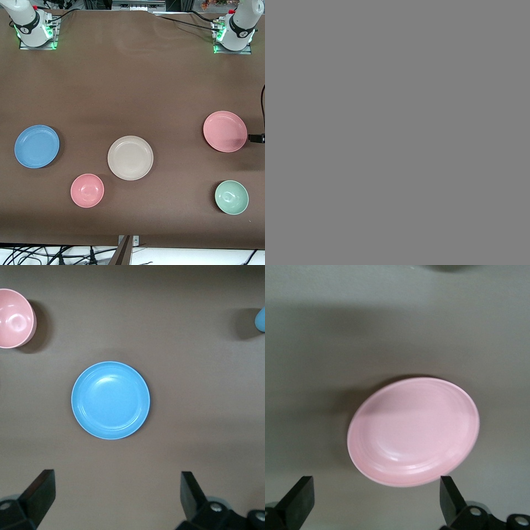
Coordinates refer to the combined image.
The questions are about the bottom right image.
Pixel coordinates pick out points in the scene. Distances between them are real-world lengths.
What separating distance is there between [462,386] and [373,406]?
0.452 feet

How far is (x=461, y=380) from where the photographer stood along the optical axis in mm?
320

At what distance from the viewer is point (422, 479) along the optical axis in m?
0.372

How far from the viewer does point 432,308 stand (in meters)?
0.265

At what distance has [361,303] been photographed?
24.7cm

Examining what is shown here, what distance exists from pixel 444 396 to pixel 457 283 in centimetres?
14.7

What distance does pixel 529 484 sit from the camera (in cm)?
47.4

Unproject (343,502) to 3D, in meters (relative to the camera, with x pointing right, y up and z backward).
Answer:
(-0.102, -0.196, -0.392)

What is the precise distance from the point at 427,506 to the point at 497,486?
0.156 meters

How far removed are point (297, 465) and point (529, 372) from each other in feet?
1.292

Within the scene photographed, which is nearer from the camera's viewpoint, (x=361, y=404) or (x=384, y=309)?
(x=384, y=309)

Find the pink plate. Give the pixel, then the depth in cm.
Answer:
(413, 432), 34.2 cm

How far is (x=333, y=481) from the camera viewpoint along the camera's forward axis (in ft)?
1.193

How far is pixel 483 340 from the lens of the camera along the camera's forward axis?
0.297 metres

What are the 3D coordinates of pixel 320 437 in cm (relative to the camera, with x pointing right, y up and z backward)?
(-11.6, -6.1, -31.9)

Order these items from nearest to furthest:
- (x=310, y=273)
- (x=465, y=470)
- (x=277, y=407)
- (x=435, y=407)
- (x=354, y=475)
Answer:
(x=310, y=273) < (x=277, y=407) < (x=435, y=407) < (x=354, y=475) < (x=465, y=470)

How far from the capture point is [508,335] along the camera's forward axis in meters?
0.301

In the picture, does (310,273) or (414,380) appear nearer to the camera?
(310,273)
